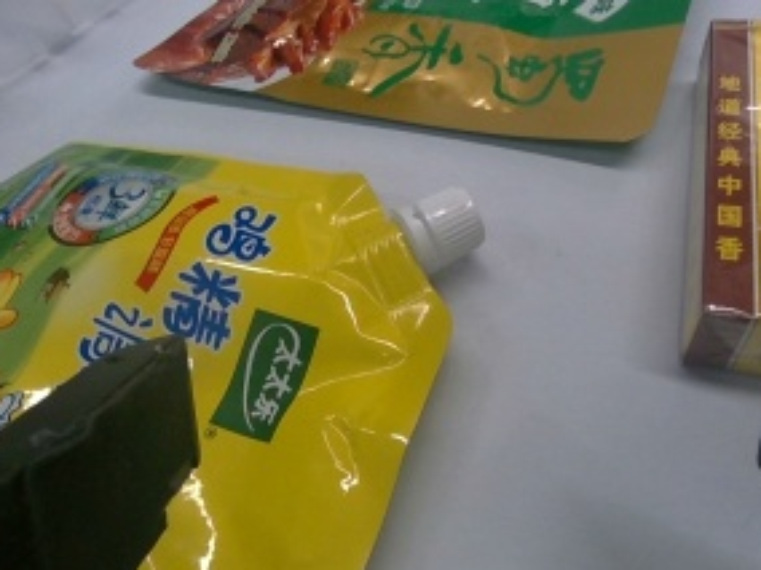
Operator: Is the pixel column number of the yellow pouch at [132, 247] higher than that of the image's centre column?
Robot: No
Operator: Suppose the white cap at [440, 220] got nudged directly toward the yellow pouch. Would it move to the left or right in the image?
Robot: Left
